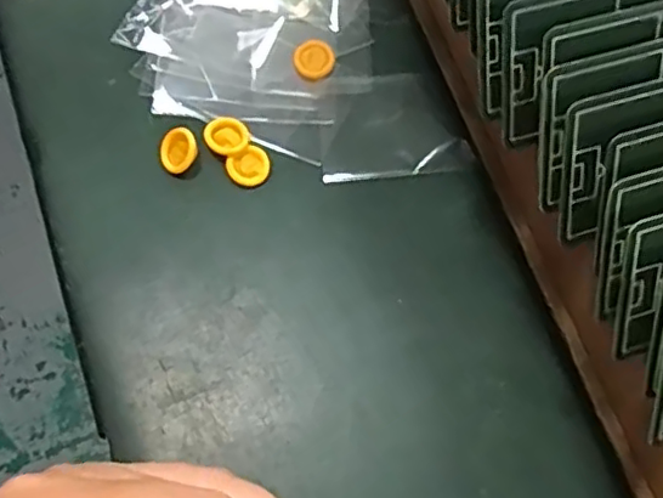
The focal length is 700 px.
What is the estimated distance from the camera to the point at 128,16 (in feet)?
1.166

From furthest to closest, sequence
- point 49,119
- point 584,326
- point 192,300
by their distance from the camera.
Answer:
point 49,119
point 192,300
point 584,326

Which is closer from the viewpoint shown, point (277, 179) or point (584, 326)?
point (584, 326)

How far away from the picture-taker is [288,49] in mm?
351

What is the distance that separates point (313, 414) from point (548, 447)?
0.095 m

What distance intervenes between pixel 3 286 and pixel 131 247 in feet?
3.071

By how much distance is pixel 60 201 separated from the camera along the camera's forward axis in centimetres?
31.8

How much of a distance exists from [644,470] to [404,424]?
0.090 m

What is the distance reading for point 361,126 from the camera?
0.339 meters

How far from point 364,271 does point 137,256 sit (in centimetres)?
10.2

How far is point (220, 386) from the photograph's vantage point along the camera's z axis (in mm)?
287

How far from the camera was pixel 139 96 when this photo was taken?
34.1 centimetres

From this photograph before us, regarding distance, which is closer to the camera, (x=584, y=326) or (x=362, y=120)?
(x=584, y=326)

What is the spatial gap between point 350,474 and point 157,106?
19.4 centimetres

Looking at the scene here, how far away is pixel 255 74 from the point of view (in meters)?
0.348

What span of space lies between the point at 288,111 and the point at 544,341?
0.530 ft

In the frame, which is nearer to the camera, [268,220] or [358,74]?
[268,220]

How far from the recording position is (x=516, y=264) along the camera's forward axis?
310 millimetres

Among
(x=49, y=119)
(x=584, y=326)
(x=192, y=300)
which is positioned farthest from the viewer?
(x=49, y=119)

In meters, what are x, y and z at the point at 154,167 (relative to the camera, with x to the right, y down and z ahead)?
(-0.083, -0.038, 0.325)

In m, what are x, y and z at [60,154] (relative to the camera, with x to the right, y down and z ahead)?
(-0.128, -0.044, 0.328)

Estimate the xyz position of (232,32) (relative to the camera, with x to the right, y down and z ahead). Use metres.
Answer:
(-0.050, -0.110, 0.355)

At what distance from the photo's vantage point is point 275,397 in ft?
0.939
